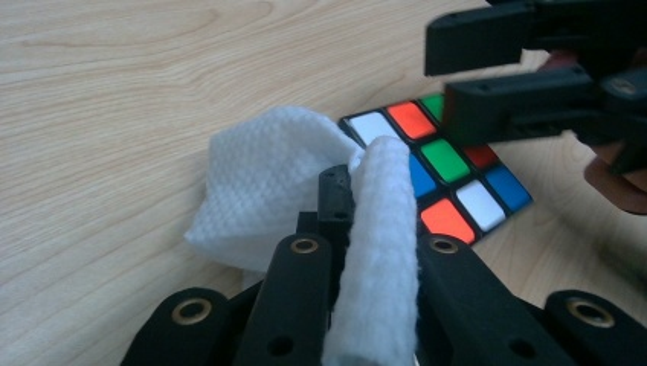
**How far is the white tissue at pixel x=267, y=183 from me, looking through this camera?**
Close to 9.7 centimeters.

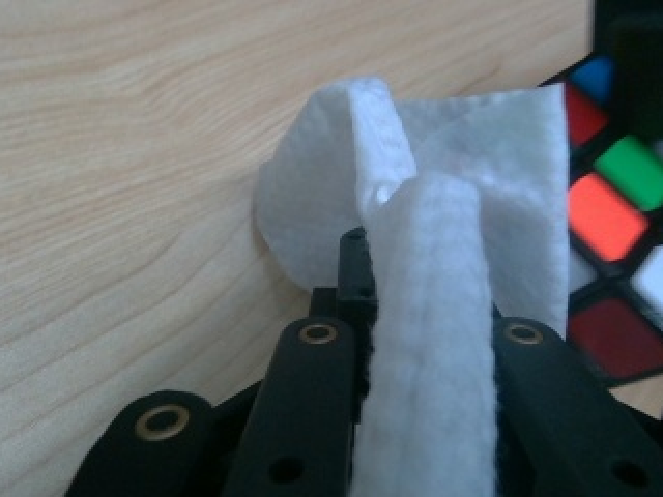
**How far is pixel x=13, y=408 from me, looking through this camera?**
Close to 9.4 centimeters.

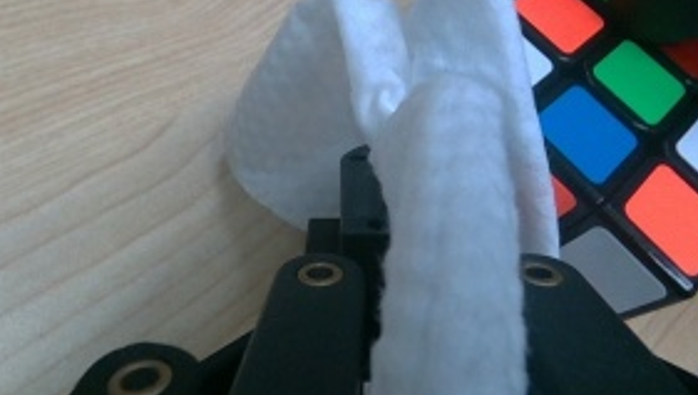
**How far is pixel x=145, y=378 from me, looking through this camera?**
Close to 6.4 centimeters.

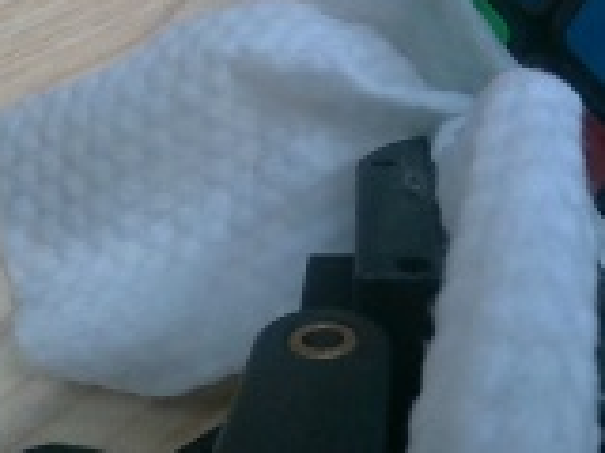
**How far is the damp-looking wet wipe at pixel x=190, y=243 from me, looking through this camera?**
Close to 9.1 centimeters.

